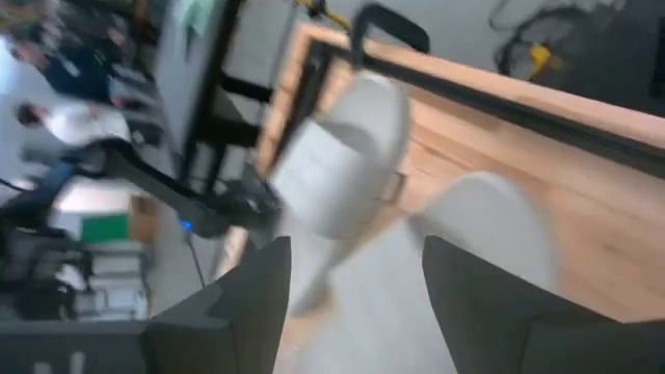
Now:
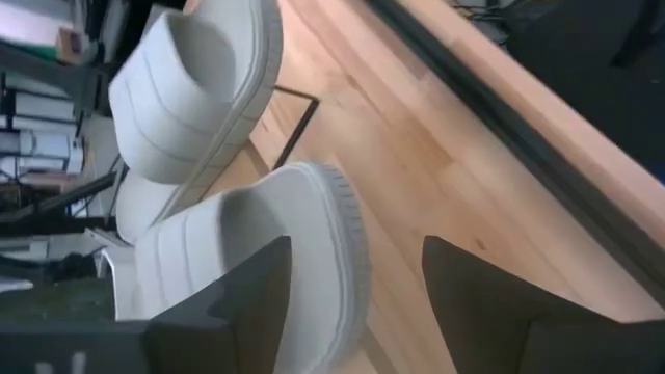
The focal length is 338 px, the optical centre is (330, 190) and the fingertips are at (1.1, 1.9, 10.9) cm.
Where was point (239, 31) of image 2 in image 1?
[376, 117]
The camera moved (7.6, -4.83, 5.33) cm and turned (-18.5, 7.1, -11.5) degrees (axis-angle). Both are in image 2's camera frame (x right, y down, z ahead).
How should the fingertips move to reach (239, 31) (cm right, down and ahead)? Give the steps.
Match in image 1: (376, 117)
Lens distortion: small
Corrected for the turn = (376, 117) rotated by (18.5, -7.1, 11.5) degrees = (364, 0)
Parallax in x = 364 - 239 = 125 px
Pixels from centre = 364 - 330 = 34 px
Depth = (focal length * move right - pixels from centre * move ahead) / parallax = (338 * 7.6 - 34 * 5.33) / 125 = (2568.8 - 181.22) / 125 = 2387.58 / 125 = 19.1 cm
Right of the camera = (x - centre x) * depth / focal length = (239 - 330) * 19.1 / 338 = -5.1 cm
Down from the camera = (y - centre y) * depth / focal length = (31 - 190) * 19.1 / 338 = -9.0 cm
From the fingertips = (right, down, depth) - fingertips = (-5.1, -9.0, 19.1) - (1.1, 1.9, 10.9) = (-6.2, -10.9, 8.2) cm
Would closing now pinch that exact spot? no
